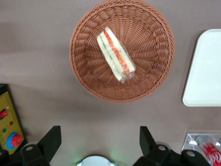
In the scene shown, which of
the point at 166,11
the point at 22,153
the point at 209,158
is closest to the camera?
the point at 22,153

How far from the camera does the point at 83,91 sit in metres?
0.485

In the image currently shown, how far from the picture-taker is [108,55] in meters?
0.342

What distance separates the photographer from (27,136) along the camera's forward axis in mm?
580

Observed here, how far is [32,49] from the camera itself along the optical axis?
0.422m

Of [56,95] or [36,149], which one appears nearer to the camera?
[36,149]

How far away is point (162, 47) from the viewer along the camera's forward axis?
0.385m

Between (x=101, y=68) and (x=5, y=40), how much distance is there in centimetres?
30.8

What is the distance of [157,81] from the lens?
41.4 cm

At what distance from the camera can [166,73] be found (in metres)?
0.395

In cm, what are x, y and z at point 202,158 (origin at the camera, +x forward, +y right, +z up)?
(9.2, 6.3, -5.1)

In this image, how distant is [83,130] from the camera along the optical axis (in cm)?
56.5

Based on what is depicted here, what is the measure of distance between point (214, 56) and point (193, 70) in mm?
73

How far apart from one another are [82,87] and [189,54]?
0.373m

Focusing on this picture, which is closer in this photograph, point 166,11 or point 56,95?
point 166,11

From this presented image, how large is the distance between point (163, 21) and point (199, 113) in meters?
0.394

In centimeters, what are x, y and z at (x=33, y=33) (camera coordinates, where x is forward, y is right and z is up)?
(40.0, -23.4, 15.6)
